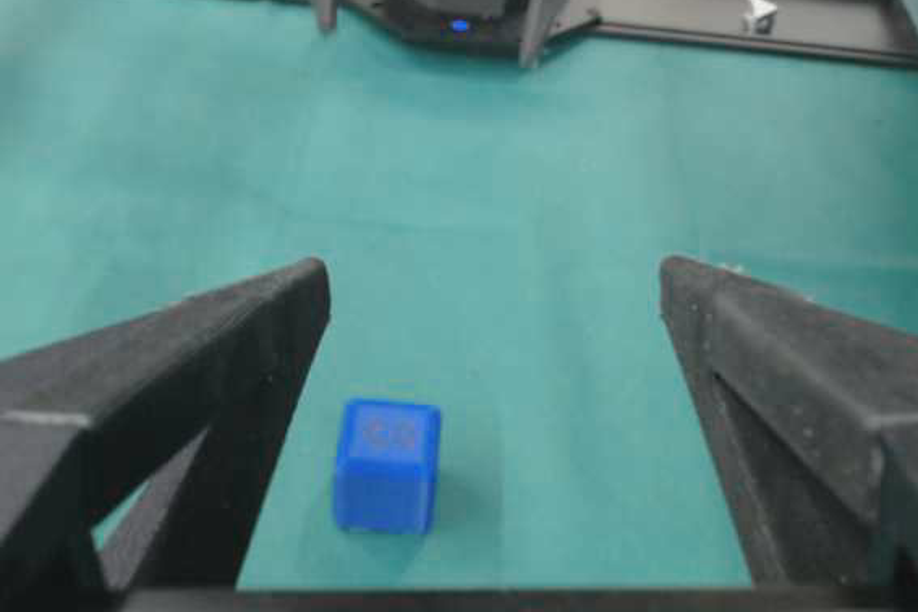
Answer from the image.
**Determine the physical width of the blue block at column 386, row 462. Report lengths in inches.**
1.5

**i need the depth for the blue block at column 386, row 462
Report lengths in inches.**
15.7

